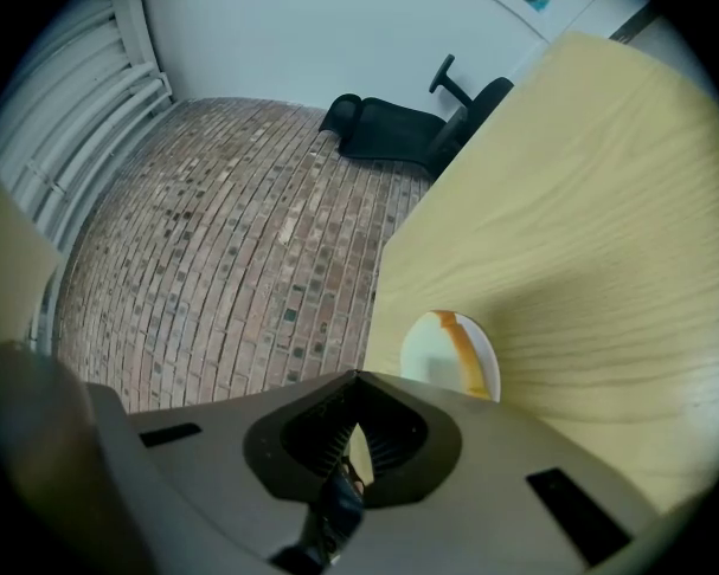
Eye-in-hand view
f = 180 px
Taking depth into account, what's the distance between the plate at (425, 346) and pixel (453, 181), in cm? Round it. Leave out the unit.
26

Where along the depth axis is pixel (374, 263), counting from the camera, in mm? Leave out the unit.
748

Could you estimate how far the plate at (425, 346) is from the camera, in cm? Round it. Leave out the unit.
22

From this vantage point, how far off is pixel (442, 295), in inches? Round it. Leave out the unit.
9

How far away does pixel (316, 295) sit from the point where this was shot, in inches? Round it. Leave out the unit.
26

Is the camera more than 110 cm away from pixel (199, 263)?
no

